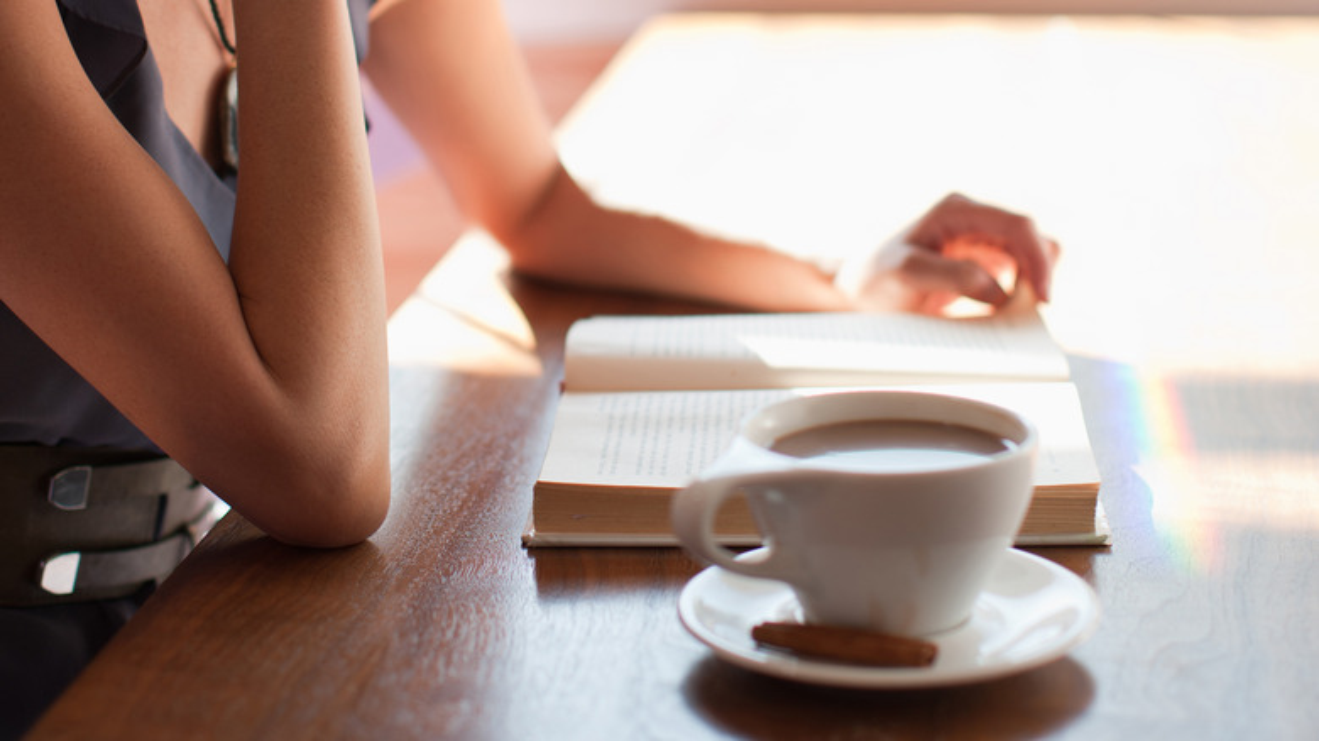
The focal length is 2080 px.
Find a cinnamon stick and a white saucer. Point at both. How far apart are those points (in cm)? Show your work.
Cinnamon stick: at (846, 645), depth ≈ 69.5 cm
White saucer: at (966, 652), depth ≈ 69.9 cm
Offset across the image ≈ 4.1 cm
Depth offset = 69.9 - 69.5 = 0.4 cm
Straight-line distance = √(offset across the image² + depth offset²) = √(4.1² + 0.4²) = 4.1 cm
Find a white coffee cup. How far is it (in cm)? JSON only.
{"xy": [873, 503], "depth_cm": 67.7}
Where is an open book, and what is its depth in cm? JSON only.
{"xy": [768, 359], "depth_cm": 101.0}
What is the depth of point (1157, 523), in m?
0.842
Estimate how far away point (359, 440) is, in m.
0.869
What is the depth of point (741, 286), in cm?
121.1
